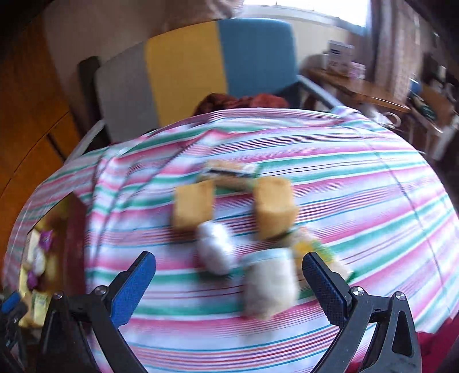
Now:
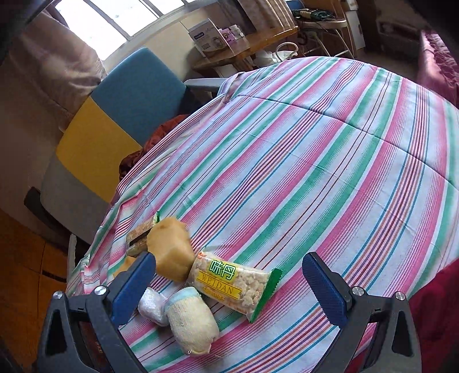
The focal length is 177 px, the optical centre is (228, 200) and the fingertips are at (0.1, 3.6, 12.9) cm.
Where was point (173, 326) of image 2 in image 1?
[262, 279]
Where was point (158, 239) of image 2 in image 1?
[271, 190]
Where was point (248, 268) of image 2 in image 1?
[339, 259]
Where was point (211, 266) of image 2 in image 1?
[314, 243]
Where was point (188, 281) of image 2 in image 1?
[279, 243]
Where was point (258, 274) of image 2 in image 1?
[345, 268]
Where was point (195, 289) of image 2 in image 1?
[292, 254]
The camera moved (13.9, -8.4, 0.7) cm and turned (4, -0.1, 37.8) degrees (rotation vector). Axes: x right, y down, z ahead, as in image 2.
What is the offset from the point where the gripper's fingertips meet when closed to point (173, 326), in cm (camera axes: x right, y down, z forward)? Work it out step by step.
Match in image 1: (262, 279)
Lens distortion: too large to triangulate
Depth ≈ 15.0 cm
Right of the camera ≈ -6.1 cm
Down from the camera ≈ 13.8 cm
Offset = (right, down, depth) - fingertips = (-6.1, 13.8, 15.0) - (0.1, 3.6, 12.9) = (-6.2, 10.2, 2.1) cm
Between the fingers? no
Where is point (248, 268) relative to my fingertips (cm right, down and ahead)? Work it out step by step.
Match in image 1: (339, 259)
Lens distortion: too large to triangulate
Depth ≈ 17.0 cm
Right of the camera ≈ 2.0 cm
Down from the camera ≈ 6.9 cm
Offset = (right, down, depth) - fingertips = (2.0, 6.9, 17.0) - (0.1, 3.6, 12.9) = (1.9, 3.3, 4.1) cm
Between the fingers? no
